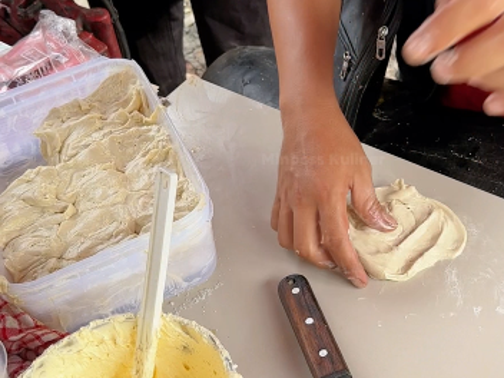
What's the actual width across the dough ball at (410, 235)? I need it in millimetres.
90
